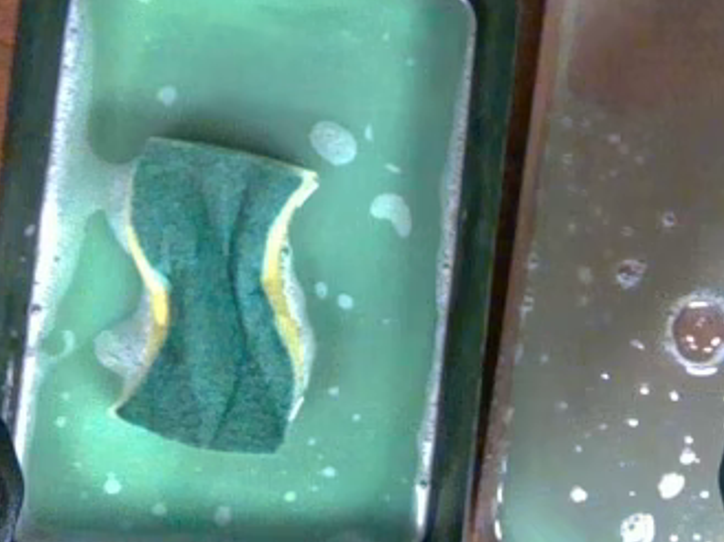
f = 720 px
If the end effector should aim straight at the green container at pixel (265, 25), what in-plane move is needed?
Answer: left: 49 mm, up: 4 mm
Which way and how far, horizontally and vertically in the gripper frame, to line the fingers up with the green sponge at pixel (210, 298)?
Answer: left: 64 mm, down: 83 mm
